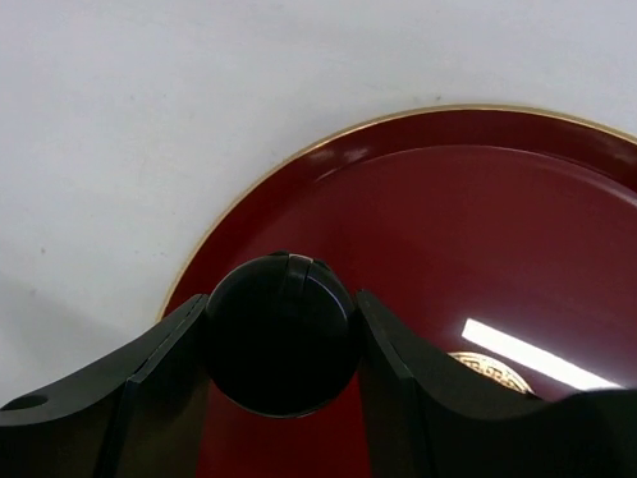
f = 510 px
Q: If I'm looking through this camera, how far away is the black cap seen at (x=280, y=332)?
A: 4.8 inches.
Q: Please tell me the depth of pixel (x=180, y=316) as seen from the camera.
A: 4.8 inches.
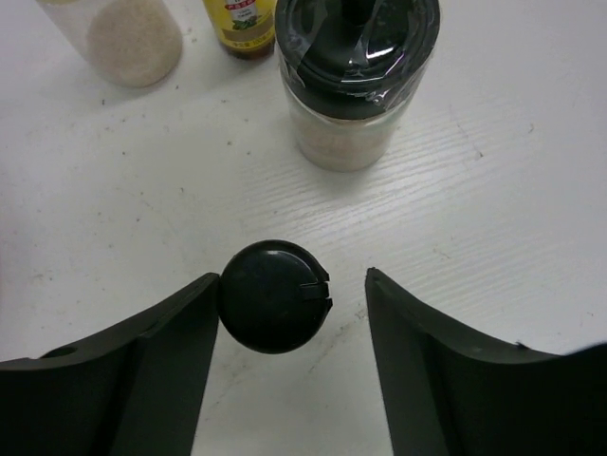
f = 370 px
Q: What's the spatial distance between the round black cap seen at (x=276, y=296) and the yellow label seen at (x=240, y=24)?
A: 6.6 inches.
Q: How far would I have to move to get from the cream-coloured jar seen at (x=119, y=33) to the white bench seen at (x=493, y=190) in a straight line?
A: 9.5 inches.
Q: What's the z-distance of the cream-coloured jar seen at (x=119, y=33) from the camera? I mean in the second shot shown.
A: 8.2 inches.
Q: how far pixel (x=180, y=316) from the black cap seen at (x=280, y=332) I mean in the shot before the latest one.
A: 1.0 inches.
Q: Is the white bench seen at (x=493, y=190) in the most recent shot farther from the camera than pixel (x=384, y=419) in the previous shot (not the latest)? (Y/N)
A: Y.
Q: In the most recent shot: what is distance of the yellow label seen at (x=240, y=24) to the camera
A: 8.5 inches.
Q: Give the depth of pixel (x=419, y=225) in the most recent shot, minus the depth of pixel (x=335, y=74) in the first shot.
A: -1.9 inches.
